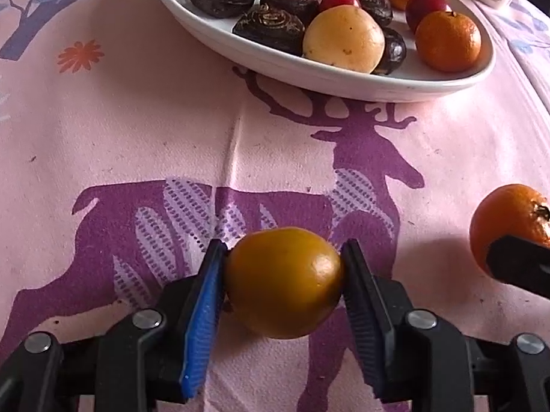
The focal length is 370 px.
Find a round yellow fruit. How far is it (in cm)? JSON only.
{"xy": [282, 274], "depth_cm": 9.9}
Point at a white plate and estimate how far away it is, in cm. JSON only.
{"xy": [412, 82], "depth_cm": 16.9}
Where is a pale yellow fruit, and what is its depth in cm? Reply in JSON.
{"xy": [342, 36], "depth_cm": 17.3}
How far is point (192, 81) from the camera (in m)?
0.20
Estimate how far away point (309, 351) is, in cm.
11.9
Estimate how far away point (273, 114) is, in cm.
19.3
